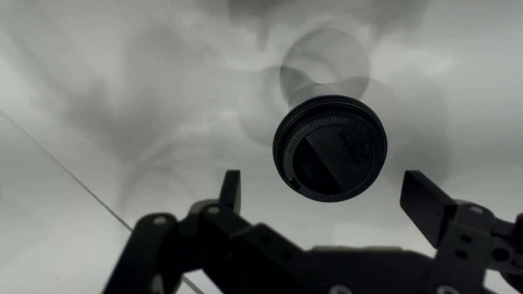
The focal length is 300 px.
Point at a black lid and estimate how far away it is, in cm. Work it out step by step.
Pixel: (329, 143)
Endpoints: (280, 123), (379, 172)
Size in pixels = sqrt((379 - 280)^2 + (172 - 123)^2) = 110 px
Actual size: about 7.7 cm
Depth = focal length * actual size / size in pixels = 300 * 7.7 / 110 = 21.0 cm
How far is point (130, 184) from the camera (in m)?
0.337
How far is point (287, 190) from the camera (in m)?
0.335
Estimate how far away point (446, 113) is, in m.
0.290
